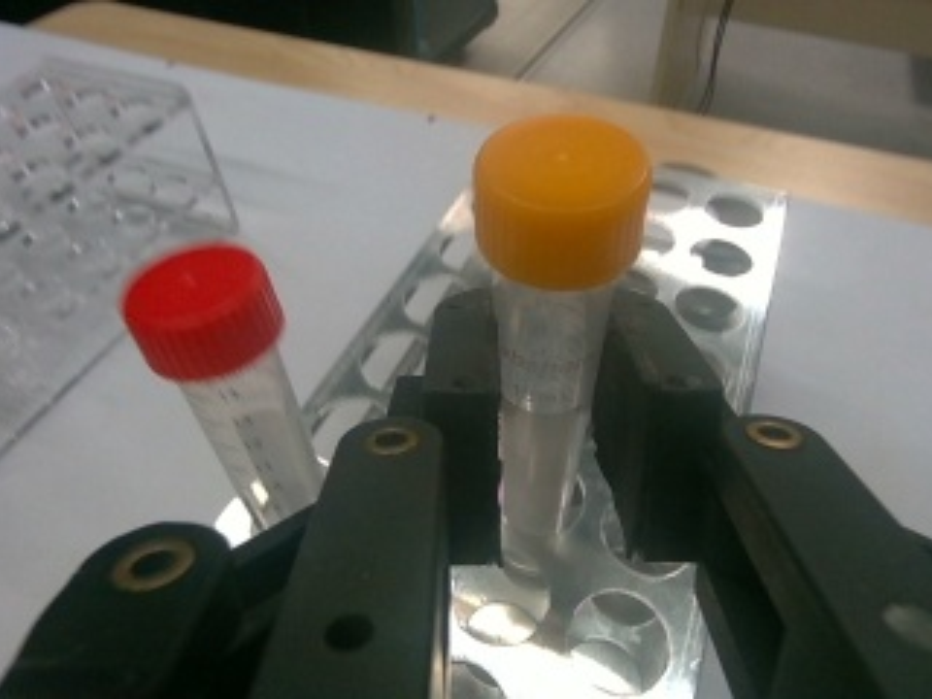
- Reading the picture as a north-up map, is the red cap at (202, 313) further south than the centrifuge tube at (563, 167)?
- Yes.
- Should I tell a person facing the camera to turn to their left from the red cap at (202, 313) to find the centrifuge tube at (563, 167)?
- Yes.
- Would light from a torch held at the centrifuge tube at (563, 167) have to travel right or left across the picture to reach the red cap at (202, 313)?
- Left.
